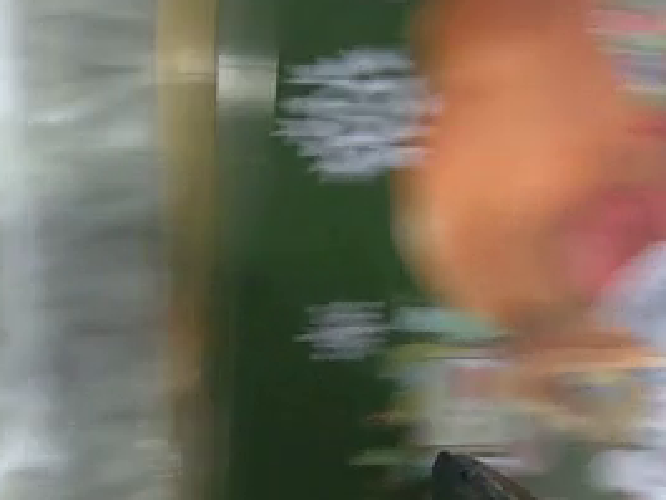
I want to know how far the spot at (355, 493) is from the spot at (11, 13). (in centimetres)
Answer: 10.6 centimeters
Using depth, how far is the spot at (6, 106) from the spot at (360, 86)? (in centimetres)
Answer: 7.9 centimeters
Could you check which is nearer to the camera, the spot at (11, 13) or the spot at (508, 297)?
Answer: the spot at (508, 297)
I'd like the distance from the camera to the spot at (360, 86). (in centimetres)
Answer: 13.6 centimeters
